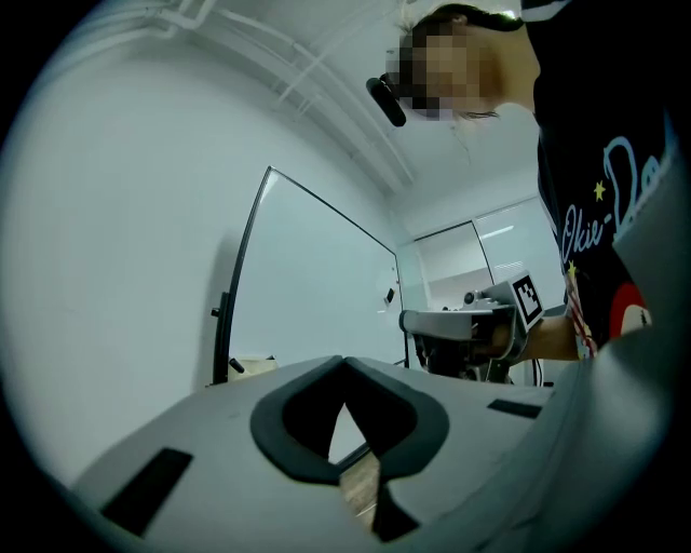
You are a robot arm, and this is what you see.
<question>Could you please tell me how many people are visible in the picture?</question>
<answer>There is one person visible.</answer>
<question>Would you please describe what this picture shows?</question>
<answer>A fisheye view over a gripper shows a white-walled room with a large whiteboard, pipes along the ceiling, and a person in a black printed T-shirt holding a device with a black-and-white square marker on it.</answer>
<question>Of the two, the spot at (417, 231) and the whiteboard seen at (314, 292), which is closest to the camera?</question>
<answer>The whiteboard seen at (314, 292) is closer to the camera.</answer>
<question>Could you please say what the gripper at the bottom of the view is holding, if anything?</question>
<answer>The gripper does not appear to be holding anything.</answer>
